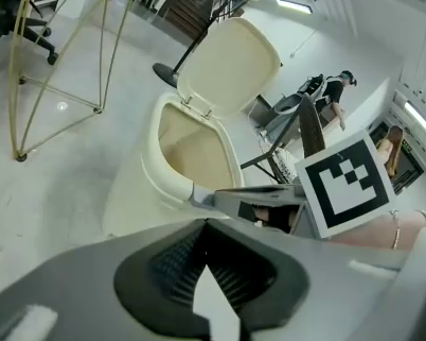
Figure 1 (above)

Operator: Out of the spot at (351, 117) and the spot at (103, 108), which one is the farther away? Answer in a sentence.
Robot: Comparing how far the spot at (351, 117) and the spot at (103, 108) are from the camera, the farther is the spot at (351, 117).
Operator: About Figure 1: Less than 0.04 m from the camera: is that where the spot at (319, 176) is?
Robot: No
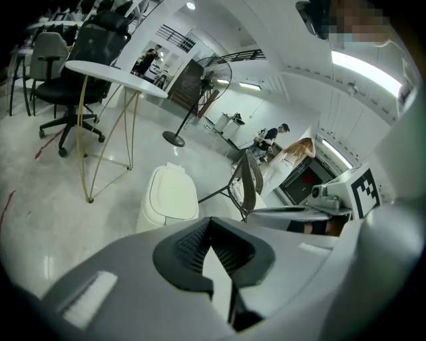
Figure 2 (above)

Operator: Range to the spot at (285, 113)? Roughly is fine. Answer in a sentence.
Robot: The camera is separated from the spot at (285, 113) by 2.43 m.
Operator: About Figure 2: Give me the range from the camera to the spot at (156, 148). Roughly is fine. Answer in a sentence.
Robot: The spot at (156, 148) has a depth from the camera of 1.16 m.
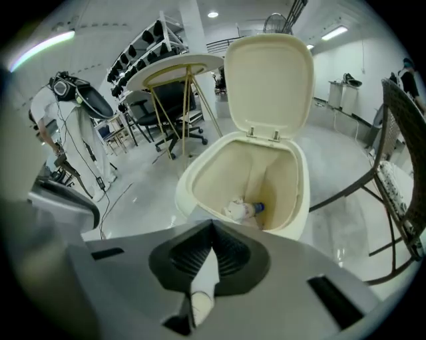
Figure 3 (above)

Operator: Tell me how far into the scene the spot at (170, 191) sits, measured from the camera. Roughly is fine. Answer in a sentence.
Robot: The distance from the camera to the spot at (170, 191) is 0.70 m.
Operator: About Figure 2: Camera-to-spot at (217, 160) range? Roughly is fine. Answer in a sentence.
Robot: The distance from the camera to the spot at (217, 160) is 2.27 m.
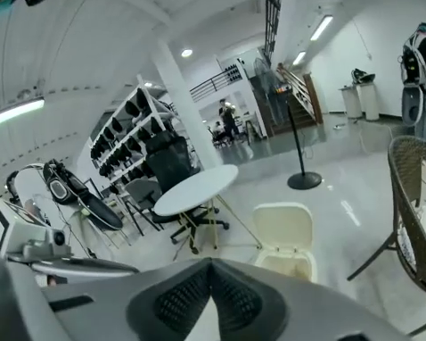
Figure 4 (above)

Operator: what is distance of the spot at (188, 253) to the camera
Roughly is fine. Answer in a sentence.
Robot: Seen from the camera, the spot at (188, 253) lies at a depth of 1.19 m.
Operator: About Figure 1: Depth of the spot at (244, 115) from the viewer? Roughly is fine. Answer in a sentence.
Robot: From the lens, the spot at (244, 115) is about 2.45 m away.
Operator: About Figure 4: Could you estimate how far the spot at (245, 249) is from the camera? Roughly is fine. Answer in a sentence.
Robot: The range from the camera to the spot at (245, 249) is 1.02 m.
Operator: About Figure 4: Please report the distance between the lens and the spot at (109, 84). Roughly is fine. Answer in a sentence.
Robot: The distance from the camera to the spot at (109, 84) comes out to 2.04 m.
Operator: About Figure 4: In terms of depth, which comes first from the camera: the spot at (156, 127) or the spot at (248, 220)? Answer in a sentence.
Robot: Comparing how far the spot at (156, 127) and the spot at (248, 220) are from the camera, the nearer is the spot at (248, 220).
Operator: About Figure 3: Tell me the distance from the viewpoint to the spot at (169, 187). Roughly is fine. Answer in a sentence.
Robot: The distance from the camera to the spot at (169, 187) is 0.74 m.
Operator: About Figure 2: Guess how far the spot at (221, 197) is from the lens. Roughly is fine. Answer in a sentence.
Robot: From the look of it, the spot at (221, 197) is 1.32 m from the camera.
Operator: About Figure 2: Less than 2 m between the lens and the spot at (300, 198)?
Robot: No
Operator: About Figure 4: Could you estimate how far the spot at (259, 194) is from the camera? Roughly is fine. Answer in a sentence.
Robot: Seen from the camera, the spot at (259, 194) lies at a depth of 1.79 m.
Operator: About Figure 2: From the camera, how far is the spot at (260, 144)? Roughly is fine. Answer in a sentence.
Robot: Seen from the camera, the spot at (260, 144) lies at a depth of 2.16 m.
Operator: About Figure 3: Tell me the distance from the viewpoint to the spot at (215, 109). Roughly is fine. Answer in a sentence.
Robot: Relative to the camera, the spot at (215, 109) sits at a depth of 1.70 m.
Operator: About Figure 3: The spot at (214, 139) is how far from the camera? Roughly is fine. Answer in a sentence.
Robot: The spot at (214, 139) is at a depth of 1.17 m.
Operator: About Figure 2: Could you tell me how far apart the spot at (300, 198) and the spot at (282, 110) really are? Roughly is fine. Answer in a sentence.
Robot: distance from the spot at (300, 198) to the spot at (282, 110) is roughly 4.13 m
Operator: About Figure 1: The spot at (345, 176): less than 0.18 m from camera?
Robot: Yes
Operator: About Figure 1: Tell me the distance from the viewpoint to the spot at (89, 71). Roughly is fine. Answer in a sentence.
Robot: From the lens, the spot at (89, 71) is about 0.70 m away.
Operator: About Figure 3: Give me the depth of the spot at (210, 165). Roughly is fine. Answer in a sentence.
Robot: Seen from the camera, the spot at (210, 165) lies at a depth of 0.24 m.
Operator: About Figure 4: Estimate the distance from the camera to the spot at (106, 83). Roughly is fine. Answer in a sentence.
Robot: From where the picture was taken, the spot at (106, 83) is about 1.99 m away.
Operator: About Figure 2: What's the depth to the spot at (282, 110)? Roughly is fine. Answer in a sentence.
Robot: The distance from the camera to the spot at (282, 110) is 2.49 m.
